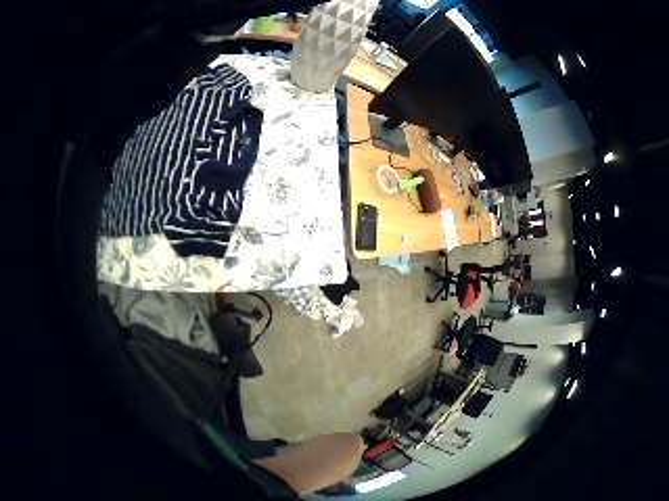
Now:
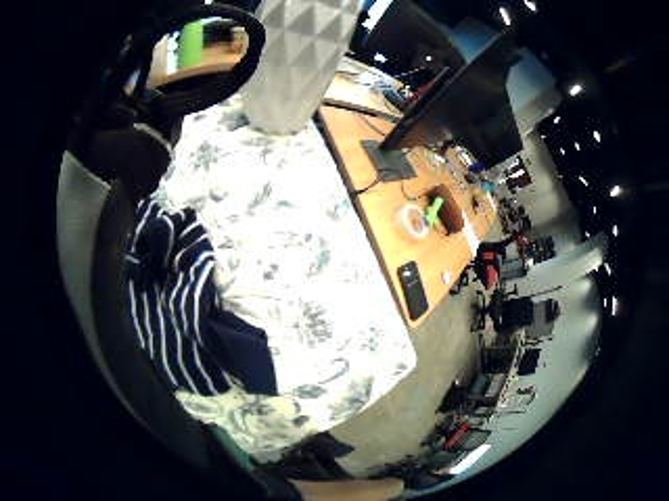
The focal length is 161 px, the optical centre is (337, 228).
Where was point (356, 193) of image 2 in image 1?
[348, 143]
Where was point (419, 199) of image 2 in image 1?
[400, 169]
